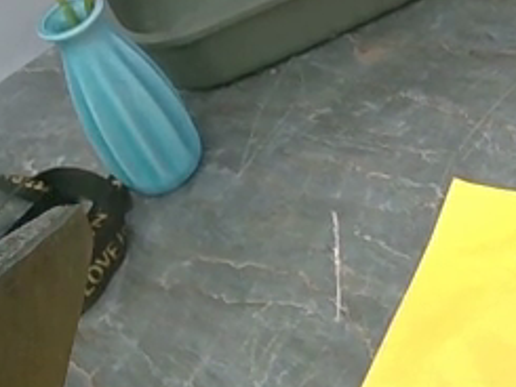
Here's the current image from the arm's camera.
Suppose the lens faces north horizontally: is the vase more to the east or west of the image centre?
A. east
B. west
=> B. west
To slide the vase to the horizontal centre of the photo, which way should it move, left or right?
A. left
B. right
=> B. right
